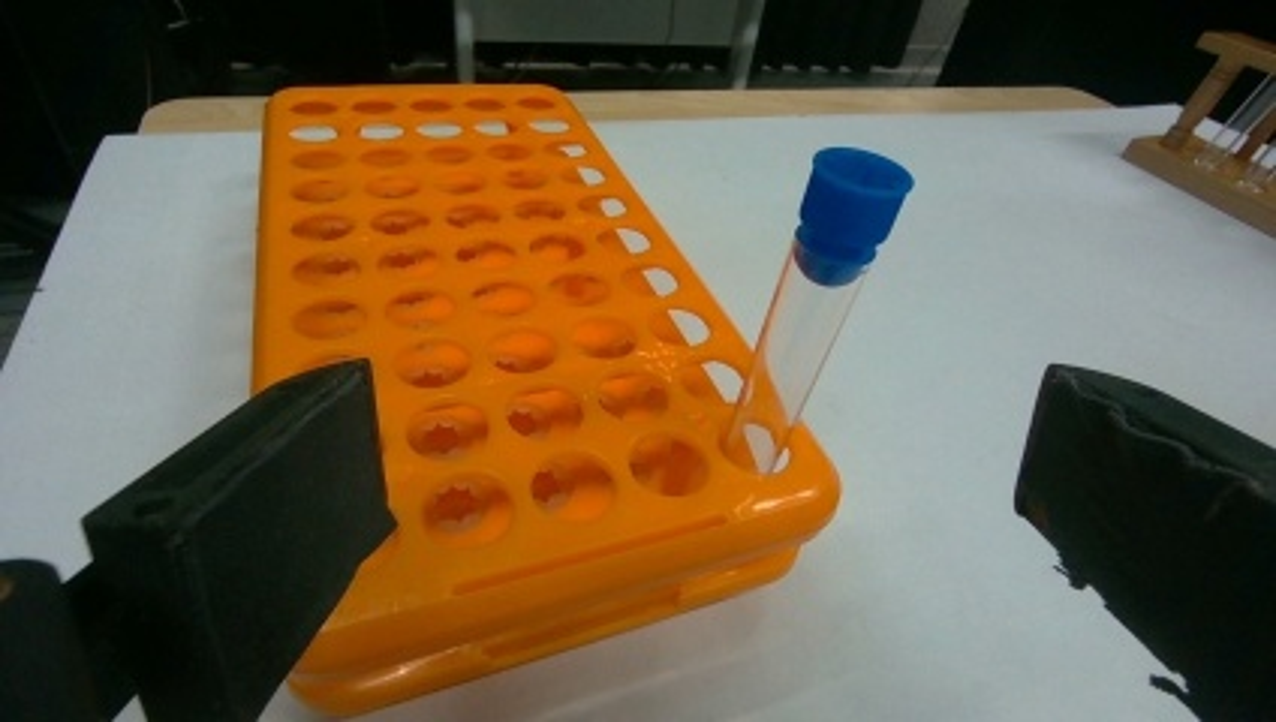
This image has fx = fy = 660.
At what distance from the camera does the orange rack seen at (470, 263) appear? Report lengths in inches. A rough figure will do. From where the picture was taken, the orange rack seen at (470, 263) is about 8 in away.
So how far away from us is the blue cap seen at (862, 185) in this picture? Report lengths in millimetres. From the lens, the blue cap seen at (862, 185) is about 103 mm away.
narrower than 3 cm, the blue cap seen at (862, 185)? Yes
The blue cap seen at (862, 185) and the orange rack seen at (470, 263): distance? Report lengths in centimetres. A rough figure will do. The Euclidean distance from the blue cap seen at (862, 185) to the orange rack seen at (470, 263) measures 13 cm.
